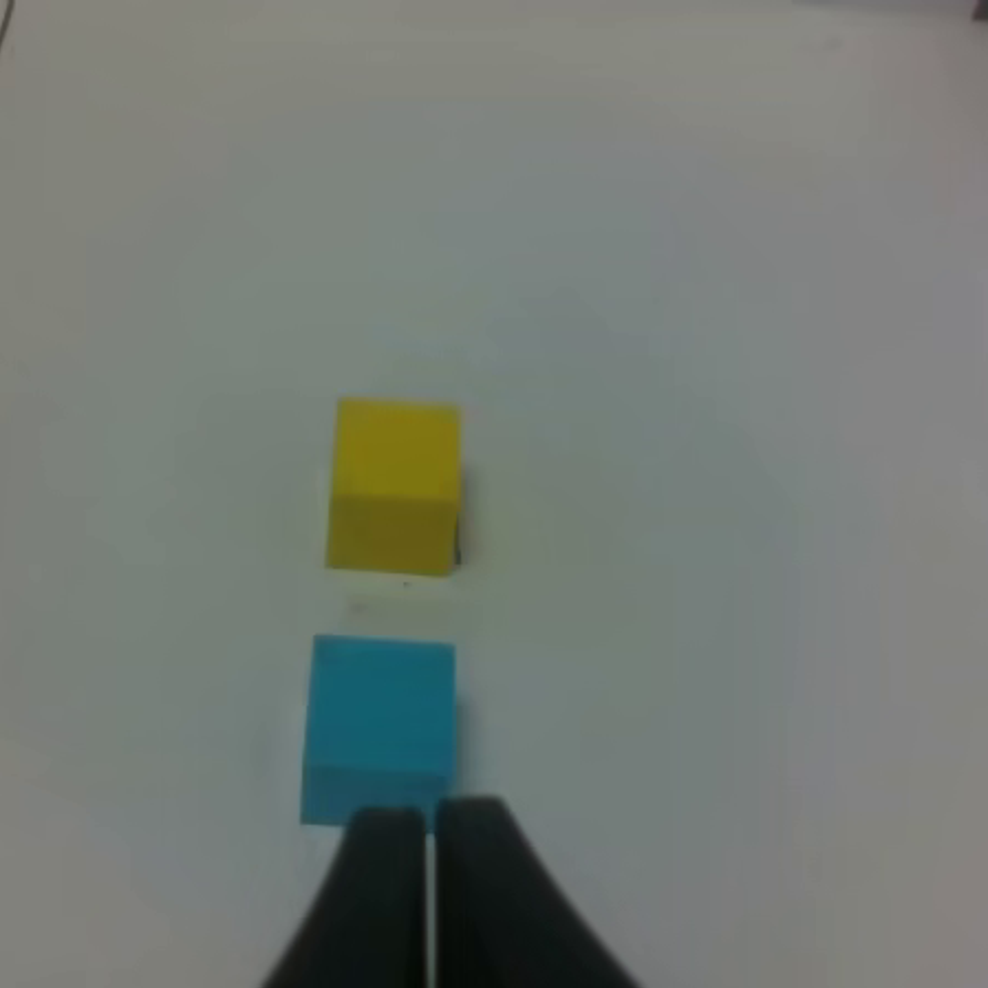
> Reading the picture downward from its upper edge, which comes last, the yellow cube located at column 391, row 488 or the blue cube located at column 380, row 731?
the blue cube
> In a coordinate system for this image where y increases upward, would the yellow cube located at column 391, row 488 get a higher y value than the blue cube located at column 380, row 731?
yes
